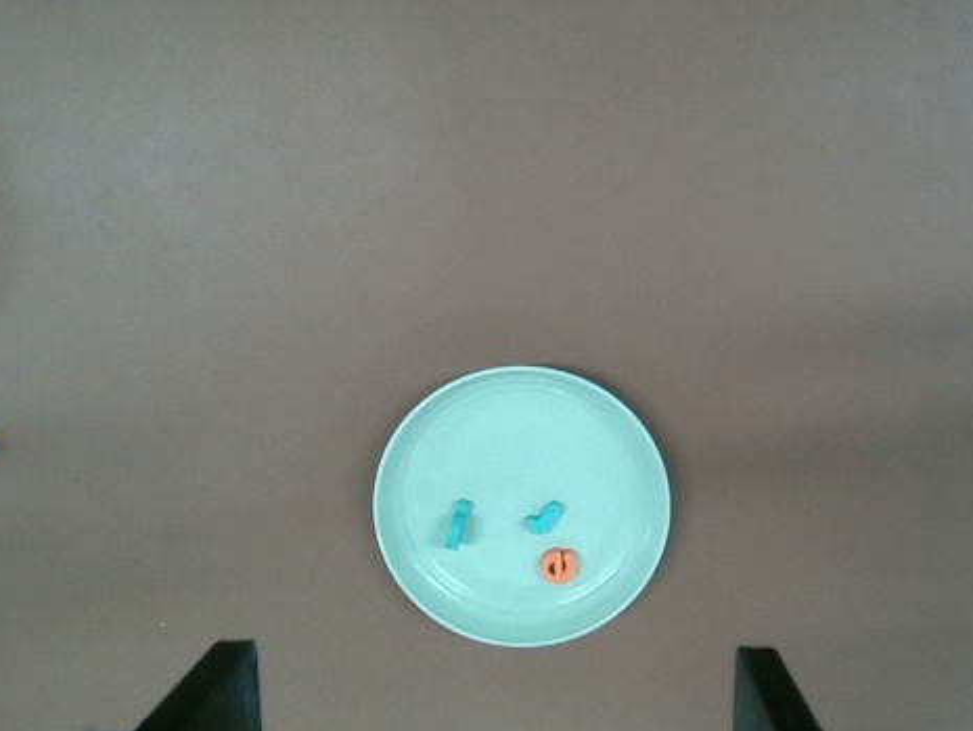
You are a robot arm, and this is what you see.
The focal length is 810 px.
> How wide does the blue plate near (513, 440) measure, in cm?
About 19.7 cm across.
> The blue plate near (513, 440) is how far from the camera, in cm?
The blue plate near (513, 440) sits about 55.4 cm away.
